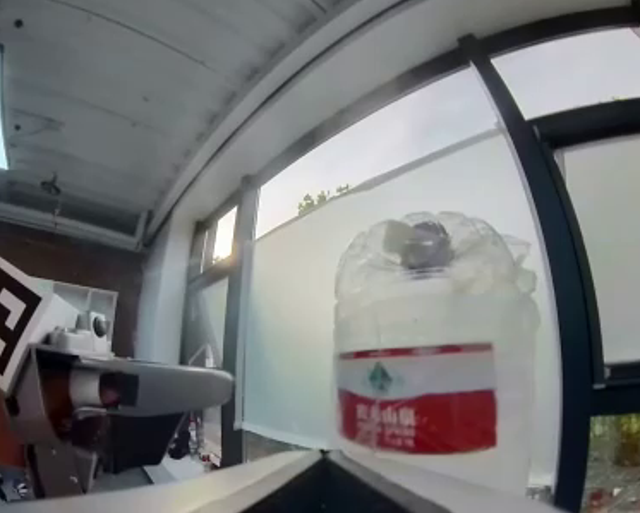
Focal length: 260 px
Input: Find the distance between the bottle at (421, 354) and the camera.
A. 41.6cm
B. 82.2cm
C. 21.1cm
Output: C. 21.1cm
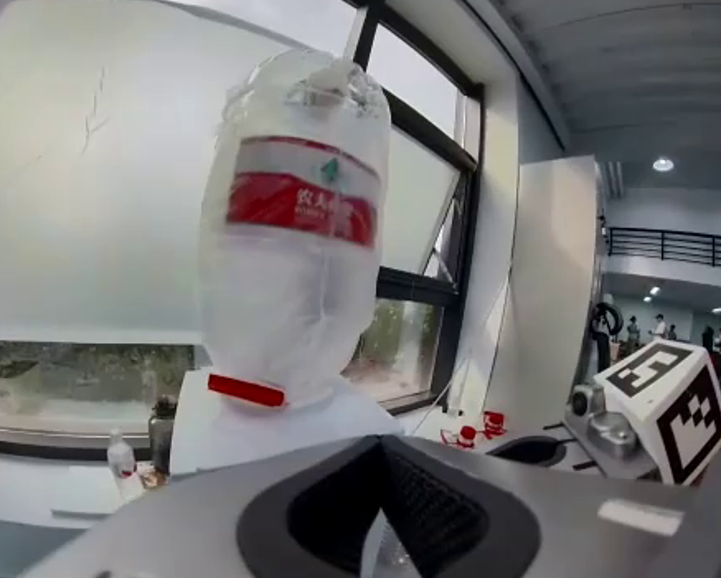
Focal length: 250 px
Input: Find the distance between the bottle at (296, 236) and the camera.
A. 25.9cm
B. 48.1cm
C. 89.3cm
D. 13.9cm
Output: A. 25.9cm
